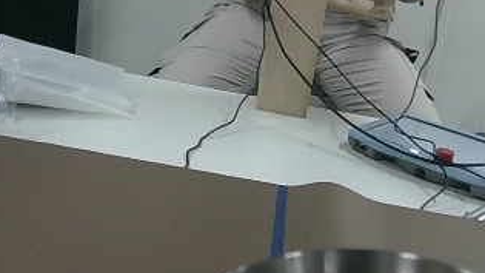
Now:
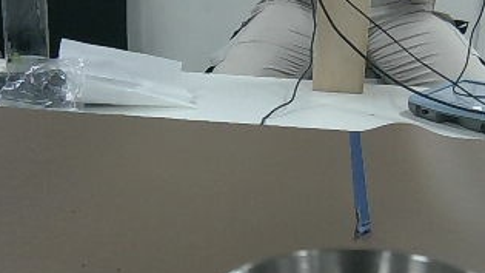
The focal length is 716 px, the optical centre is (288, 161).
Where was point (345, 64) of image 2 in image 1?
[290, 87]
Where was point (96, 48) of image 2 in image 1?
[35, 47]
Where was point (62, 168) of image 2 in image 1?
out of view
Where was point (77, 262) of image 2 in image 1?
out of view
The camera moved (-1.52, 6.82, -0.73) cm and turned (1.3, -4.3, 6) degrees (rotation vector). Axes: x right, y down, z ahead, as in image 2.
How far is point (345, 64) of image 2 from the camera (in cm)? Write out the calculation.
Match in image 1: (290, 87)
Lens distortion: small
Without the rotation = (290, 87) rotated by (-1.3, 4.3, -6) degrees = (337, 101)
Disparity in y = 101 - 64 = 37 px
Pixels from centre = 101 - 161 = -60 px
Depth = (focal length · move down - pixels from centre · move ahead) / disparity = (716 · 6.82 - (-60) · (-0.73)) / 37 = (4883.12 - 43.8) / 37 = 4839.32 / 37 = 130.8 cm
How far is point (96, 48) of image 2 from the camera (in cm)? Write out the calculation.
Match in image 1: (35, 47)
Lens distortion: small
Without the rotation = (35, 47) rotated by (-1.3, 4.3, -6) degrees = (85, 90)
Disparity in y = 90 - 48 = 42 px
Pixels from centre = 90 - 161 = -71 px
Depth = (focal length · move down - pixels from centre · move ahead) / disparity = (716 · 6.82 - (-71) · (-0.73)) / 42 = (4883.12 - 51.83) / 42 = 4831.29 / 42 = 115.0 cm
